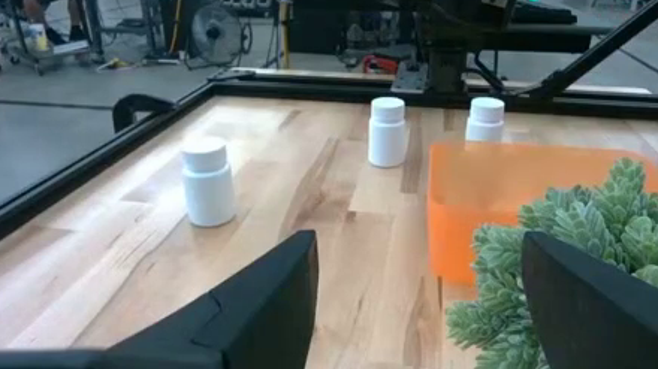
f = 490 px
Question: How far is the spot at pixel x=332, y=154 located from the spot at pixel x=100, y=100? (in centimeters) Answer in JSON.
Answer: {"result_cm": 273.3}

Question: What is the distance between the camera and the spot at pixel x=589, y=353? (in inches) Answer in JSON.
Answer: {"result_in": 3.0}

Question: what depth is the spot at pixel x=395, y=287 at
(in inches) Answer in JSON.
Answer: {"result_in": 13.6}

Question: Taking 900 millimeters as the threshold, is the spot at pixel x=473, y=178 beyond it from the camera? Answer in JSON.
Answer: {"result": false}

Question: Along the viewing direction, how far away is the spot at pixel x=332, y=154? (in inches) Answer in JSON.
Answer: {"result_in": 21.3}

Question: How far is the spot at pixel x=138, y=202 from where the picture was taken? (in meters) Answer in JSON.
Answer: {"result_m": 0.458}

